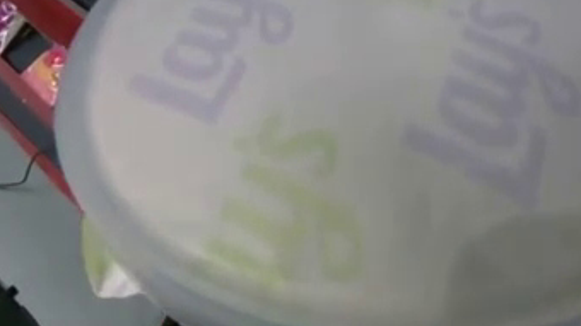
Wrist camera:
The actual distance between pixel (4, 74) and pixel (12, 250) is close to 1.7 ft.
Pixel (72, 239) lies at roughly 4.5 ft from the camera.
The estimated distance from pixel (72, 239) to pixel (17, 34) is 1.7 ft.
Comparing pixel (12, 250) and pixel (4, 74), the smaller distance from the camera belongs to pixel (4, 74).
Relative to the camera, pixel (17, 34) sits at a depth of 3.5 ft.
